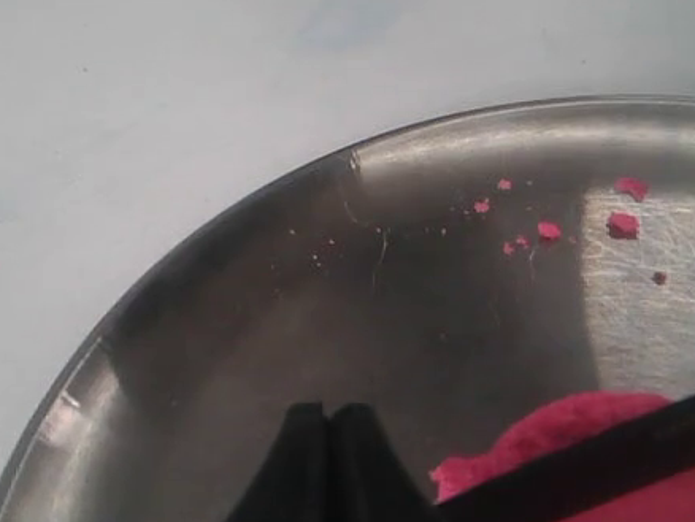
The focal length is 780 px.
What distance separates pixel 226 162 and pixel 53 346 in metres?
0.087

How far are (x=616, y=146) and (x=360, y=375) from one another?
10.2 centimetres

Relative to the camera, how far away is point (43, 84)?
32.0cm

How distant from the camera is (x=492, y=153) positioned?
0.767 ft

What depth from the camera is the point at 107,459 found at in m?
0.176

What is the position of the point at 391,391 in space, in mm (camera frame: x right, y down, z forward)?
(10, 31, 187)

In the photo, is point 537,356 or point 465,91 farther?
point 465,91

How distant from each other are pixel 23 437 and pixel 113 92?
6.63 inches

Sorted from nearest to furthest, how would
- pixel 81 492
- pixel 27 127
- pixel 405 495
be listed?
pixel 405 495 < pixel 81 492 < pixel 27 127

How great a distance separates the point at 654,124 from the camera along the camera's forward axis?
22.7 cm

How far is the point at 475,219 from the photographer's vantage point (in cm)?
22.1

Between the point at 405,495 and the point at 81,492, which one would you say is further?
the point at 81,492

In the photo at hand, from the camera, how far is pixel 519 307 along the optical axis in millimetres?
199

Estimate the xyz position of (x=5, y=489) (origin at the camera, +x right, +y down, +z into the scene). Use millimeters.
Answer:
(-77, 51, 175)

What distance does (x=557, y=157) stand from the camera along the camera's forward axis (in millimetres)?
230

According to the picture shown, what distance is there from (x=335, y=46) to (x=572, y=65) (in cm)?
9.2

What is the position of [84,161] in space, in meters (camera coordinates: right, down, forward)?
(-0.094, -0.036, 0.276)

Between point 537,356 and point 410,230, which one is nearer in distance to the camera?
point 537,356

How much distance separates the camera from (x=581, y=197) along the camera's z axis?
22.2 cm

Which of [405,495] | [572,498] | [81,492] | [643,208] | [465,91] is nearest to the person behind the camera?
[405,495]

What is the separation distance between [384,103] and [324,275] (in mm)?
90

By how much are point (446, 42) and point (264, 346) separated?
159 millimetres

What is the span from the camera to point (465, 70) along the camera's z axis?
0.939 feet
